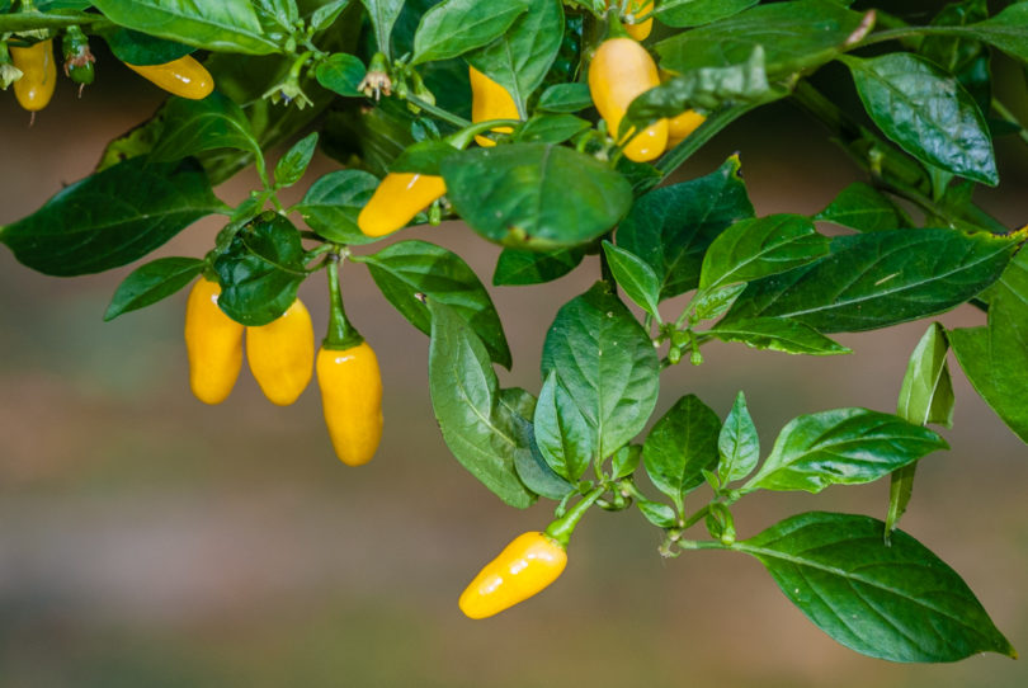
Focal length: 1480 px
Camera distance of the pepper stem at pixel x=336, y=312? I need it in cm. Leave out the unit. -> 38.2
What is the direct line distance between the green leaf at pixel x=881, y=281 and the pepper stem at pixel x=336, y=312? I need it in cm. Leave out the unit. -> 13.6
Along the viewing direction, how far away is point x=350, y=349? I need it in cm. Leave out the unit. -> 38.1
